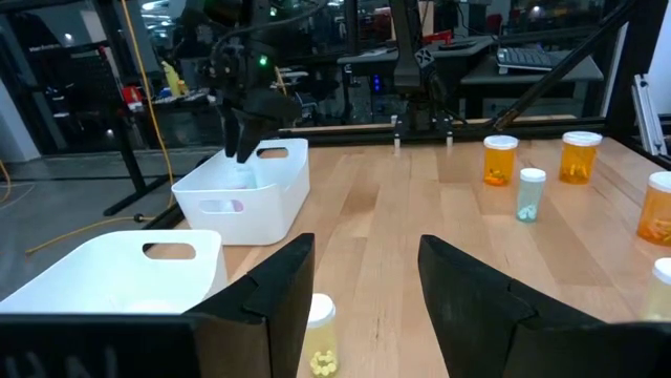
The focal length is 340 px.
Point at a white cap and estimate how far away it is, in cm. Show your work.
Location: (322, 308)
Edge pixels: (319, 327), (325, 295)
Size in pixels = √((325 - 319)² + (327 - 295)²) = 33 px
Actual size ≈ 2.3 cm
Depth = focal length · actual size / size in pixels = 340 · 2.3 / 33 = 23.7 cm
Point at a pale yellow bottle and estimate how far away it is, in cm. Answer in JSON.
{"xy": [320, 345], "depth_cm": 25.3}
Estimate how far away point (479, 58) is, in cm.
113.7
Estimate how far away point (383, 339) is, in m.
0.287
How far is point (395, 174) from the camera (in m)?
0.604
